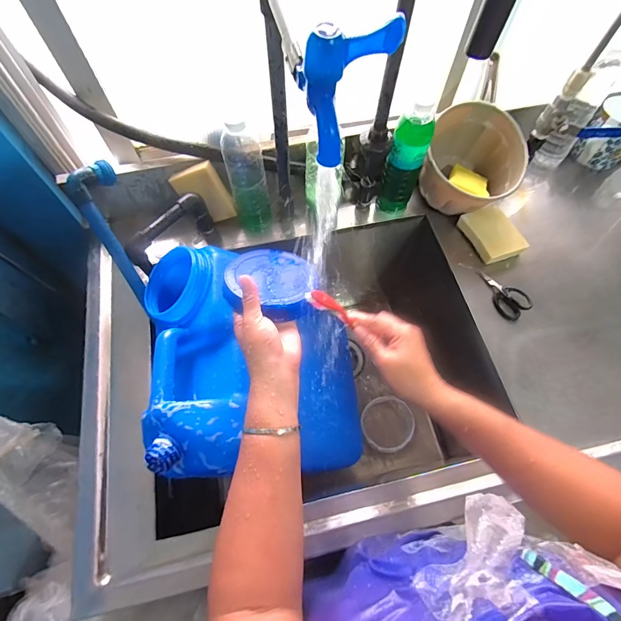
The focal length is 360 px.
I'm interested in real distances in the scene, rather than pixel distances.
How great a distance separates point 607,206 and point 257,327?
3.304 ft

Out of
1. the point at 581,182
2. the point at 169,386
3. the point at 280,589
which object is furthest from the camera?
the point at 581,182

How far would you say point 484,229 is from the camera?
2.041ft

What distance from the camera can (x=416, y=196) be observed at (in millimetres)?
669

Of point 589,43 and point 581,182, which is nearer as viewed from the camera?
point 589,43

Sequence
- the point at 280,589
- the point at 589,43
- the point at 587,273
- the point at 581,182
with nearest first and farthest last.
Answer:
the point at 280,589
the point at 589,43
the point at 587,273
the point at 581,182

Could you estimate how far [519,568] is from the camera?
0.829 feet

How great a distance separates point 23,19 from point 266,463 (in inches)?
27.12

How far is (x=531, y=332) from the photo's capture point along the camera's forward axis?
57.2cm

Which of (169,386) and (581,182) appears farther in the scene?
(581,182)

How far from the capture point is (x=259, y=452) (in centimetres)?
34.5

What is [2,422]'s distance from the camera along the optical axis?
0.48 meters

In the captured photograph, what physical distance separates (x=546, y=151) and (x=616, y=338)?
0.38 m

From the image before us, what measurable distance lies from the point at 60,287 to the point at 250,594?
28.43 inches

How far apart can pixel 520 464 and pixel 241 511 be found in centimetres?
27.4

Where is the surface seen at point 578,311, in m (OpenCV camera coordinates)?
(0.438, 0.002, 0.582)

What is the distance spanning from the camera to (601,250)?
628 mm

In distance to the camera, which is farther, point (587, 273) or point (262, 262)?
point (587, 273)

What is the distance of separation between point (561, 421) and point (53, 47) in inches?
36.99

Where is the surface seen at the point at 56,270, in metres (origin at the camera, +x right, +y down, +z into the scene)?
(-0.535, -0.084, 0.745)

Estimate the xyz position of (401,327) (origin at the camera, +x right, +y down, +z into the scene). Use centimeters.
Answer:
(10.5, 2.0, 41.3)

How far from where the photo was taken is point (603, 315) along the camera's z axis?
0.59m

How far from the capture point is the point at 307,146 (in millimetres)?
534
